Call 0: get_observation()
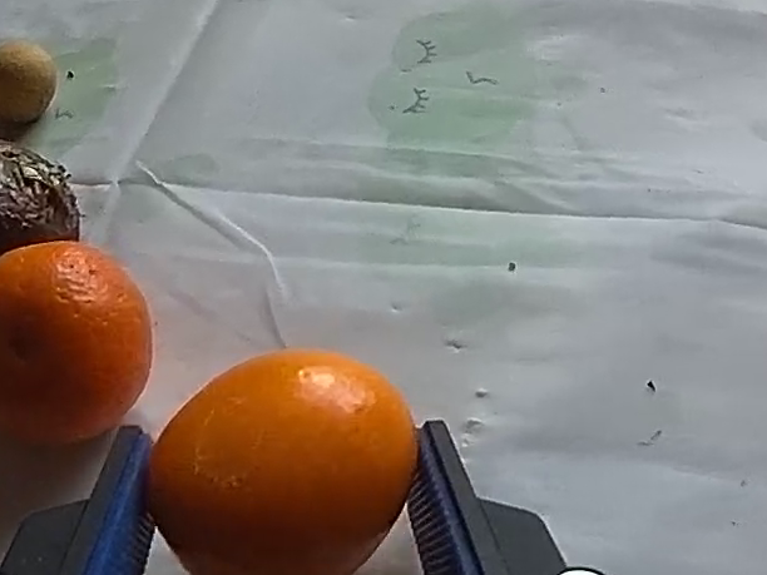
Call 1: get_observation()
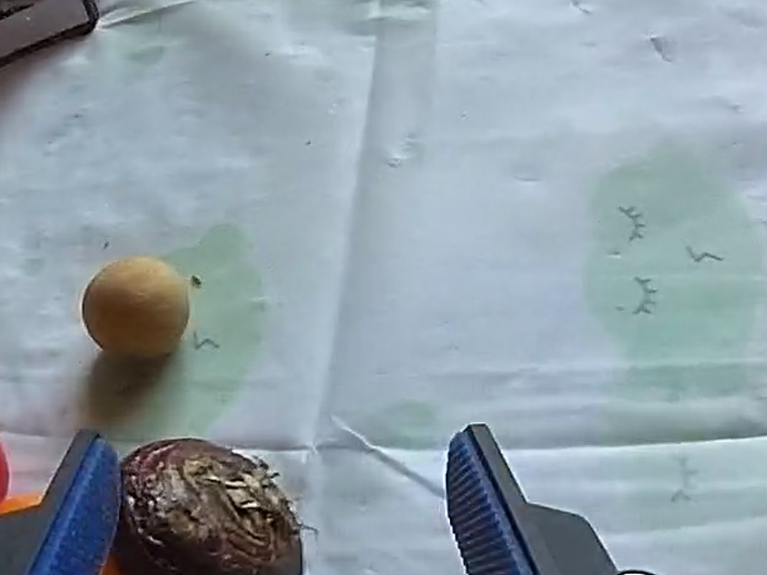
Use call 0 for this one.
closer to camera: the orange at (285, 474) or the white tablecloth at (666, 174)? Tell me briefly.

Should be the orange.

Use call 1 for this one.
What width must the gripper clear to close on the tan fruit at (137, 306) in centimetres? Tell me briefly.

3 centimetres wide.

